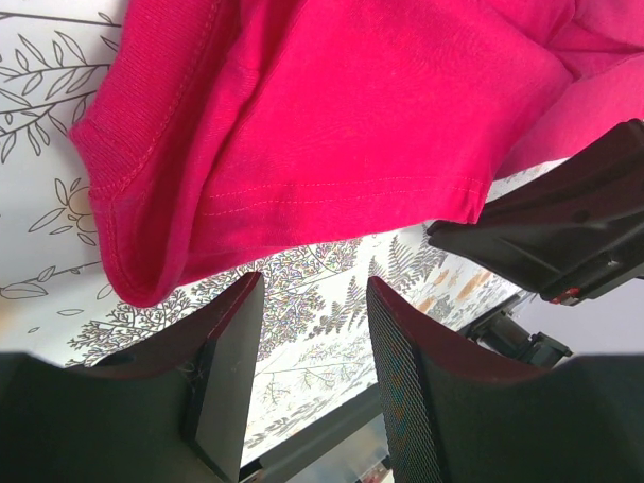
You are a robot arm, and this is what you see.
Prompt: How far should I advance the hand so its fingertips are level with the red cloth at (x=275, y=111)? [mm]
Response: Close to 21 millimetres.

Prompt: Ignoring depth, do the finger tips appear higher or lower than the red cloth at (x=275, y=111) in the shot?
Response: In the shot, the finger tips appear lower than the red cloth at (x=275, y=111).

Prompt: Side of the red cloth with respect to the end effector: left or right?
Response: I'm going with left.

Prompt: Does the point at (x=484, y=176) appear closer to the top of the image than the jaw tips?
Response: Yes.

